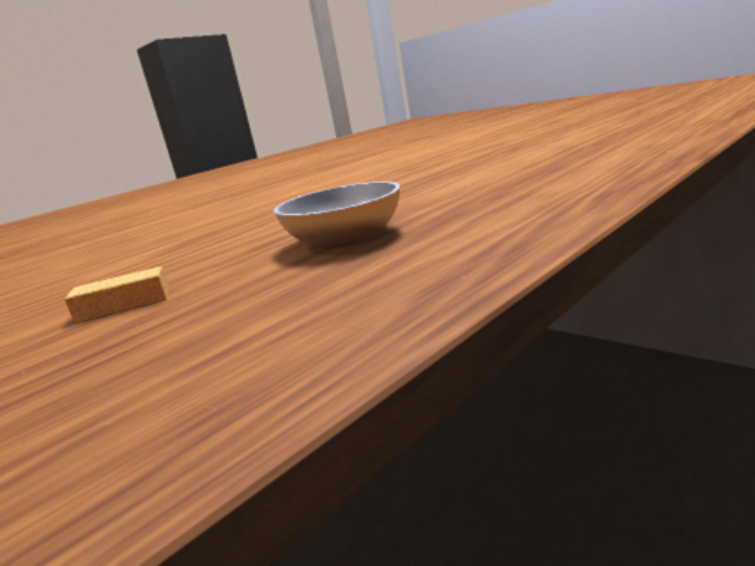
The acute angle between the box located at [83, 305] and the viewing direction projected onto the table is 78 deg.
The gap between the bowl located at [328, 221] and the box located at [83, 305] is 9 centimetres.
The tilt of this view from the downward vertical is 70 deg.
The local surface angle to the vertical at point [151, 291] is 0 deg.
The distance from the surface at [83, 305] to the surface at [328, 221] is 16 centimetres.
